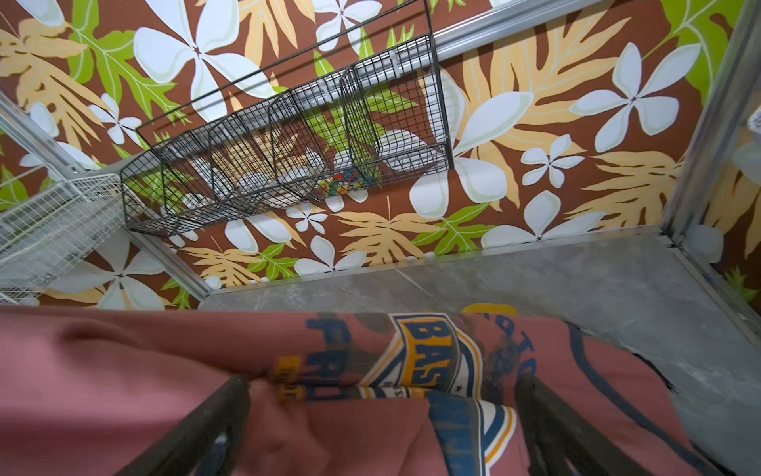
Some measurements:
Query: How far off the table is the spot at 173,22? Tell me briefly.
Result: Its height is 53.2 cm.
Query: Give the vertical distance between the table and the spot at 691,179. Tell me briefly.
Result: It's 8.6 cm up.
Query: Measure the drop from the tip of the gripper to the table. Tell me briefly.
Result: I'd estimate 35.6 cm.
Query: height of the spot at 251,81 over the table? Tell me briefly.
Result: Its height is 43.0 cm.
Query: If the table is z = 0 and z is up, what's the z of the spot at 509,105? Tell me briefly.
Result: It's 27.1 cm up.
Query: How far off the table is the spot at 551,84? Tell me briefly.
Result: It's 28.3 cm up.
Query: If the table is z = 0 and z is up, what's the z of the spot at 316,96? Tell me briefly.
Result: It's 38.1 cm up.
